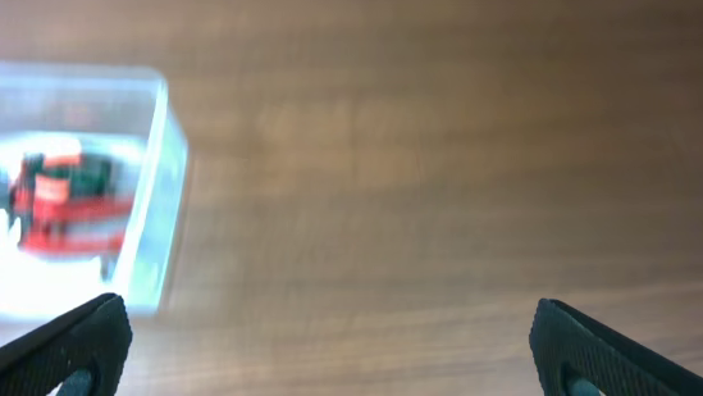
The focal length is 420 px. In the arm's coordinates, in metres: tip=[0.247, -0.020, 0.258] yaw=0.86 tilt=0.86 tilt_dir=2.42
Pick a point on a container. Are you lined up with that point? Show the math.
Container: pixel (55, 145)
Going straight down, the gripper lands at: (325, 345)
Offset right in the image ≈ -0.275 m
Offset up in the image ≈ 0.183 m
Image right, in the arm's axes = (cos(yaw), sin(yaw)) = (cos(0.86), sin(0.86)) = (0.652, 0.758)
Image up, in the arm's axes = (-sin(yaw), cos(yaw)) = (-0.758, 0.652)
Move = offset right × image right + offset up × image up = -0.275 × (0.652, 0.758) + 0.183 × (-0.758, 0.652) = (-0.318, -0.089) m
Goal = tip + move = (0.247, -0.020) + (-0.318, -0.089) = (-0.071, -0.109) m
Length of the move = √((-0.318)² + (-0.089)²) = 0.330 m
Lined up (within 0.02 m)? 0.330 ≥ 0.02, so no
